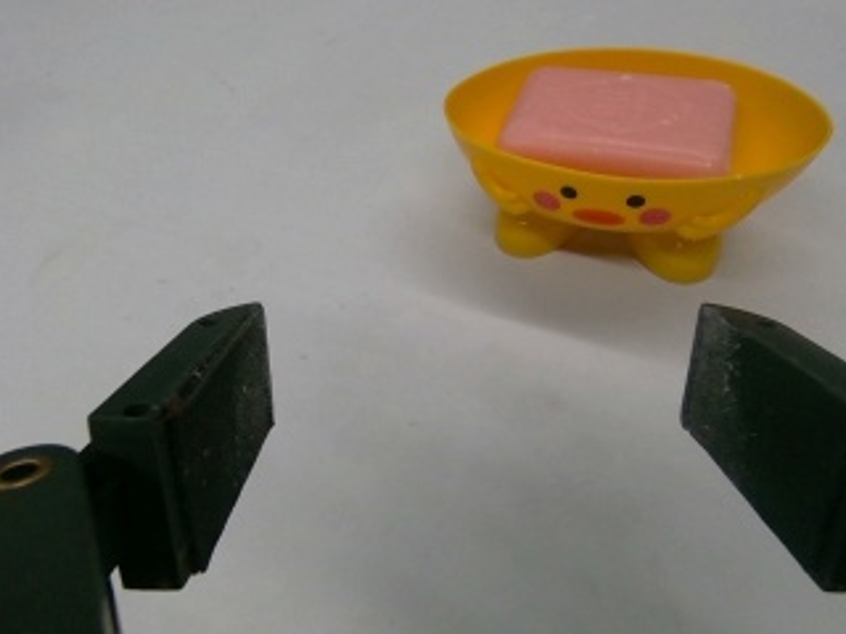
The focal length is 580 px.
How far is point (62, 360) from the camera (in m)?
0.241
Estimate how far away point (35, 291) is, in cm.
26.9
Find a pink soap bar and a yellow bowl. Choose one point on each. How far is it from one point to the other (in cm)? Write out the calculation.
Pink soap bar: at (622, 125), depth ≈ 19.3 cm
Yellow bowl: at (783, 122), depth ≈ 19.6 cm
Gap in the image plane ≈ 5.7 cm
Depth gap = 19.6 - 19.3 = 0.3 cm
Total distance = sqrt(gap in the image plane^2 + depth gap^2) = sqrt(5.7^2 + 0.3^2) = 5.7 cm
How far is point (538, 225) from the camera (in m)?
0.230
